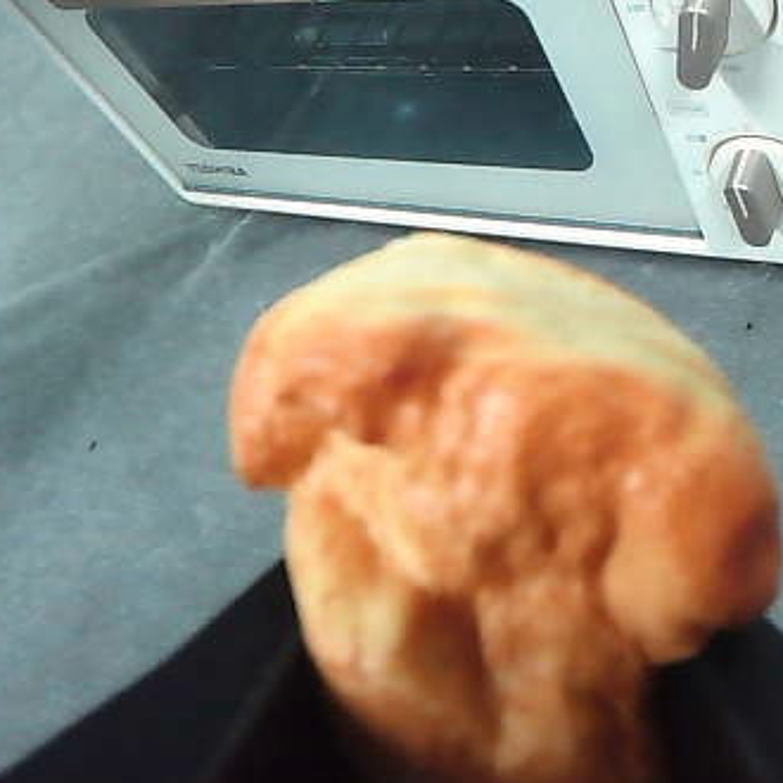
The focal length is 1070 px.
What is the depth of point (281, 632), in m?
0.09
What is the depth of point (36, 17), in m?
0.48
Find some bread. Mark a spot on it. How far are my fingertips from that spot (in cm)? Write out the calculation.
Where the fingertips would meet: at (490, 535), depth ~ 12.3 cm
Bread: at (535, 501), depth ~ 7.9 cm
Ahead = object depth - fingertip depth = 7.9 - 12.3 = -4.4 cm
Right of the fingertips ~ 0.3 cm
Down from the fingertips ~ -1.3 cm
Total distance = sqrt(ahead**2 + right**2 + down**2) = sqrt((-4.4)**2 + 0.3**2 + (-1.3)**2) = 4.6 cm
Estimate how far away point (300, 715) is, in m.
0.09
